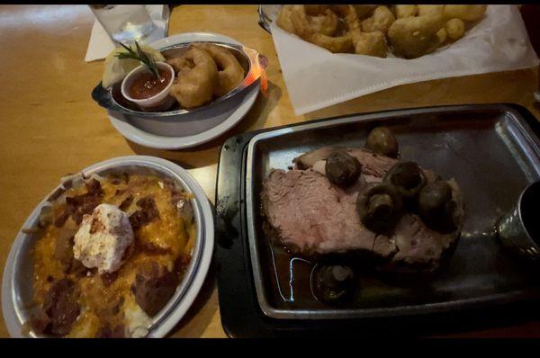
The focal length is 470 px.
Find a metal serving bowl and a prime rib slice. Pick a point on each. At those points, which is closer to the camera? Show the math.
Metal serving bowl: pixel (173, 52), depth ≈ 56.5 cm
Prime rib slice: pixel (339, 220), depth ≈ 39.3 cm
Depths: 39.3 < 56.5
Closer: prime rib slice
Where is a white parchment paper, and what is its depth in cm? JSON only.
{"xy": [381, 74], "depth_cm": 48.5}
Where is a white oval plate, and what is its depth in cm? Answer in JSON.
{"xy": [190, 138], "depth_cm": 49.1}
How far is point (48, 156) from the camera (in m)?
0.528
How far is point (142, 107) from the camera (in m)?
0.511
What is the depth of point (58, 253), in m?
0.417
